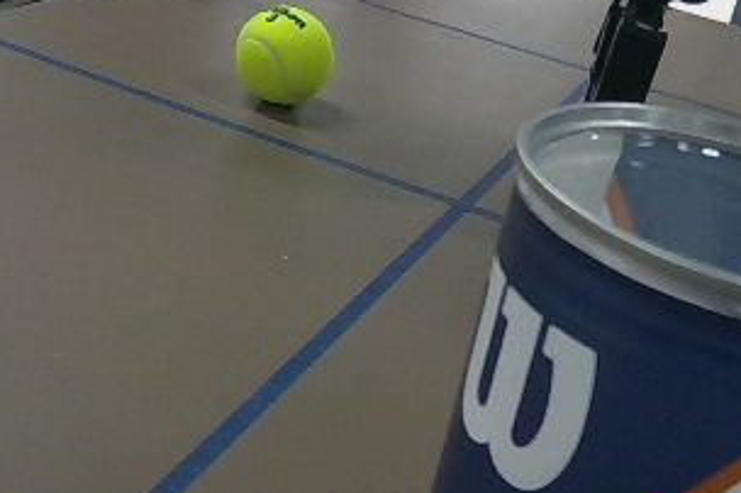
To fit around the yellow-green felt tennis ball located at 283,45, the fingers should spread 2.6 inches.
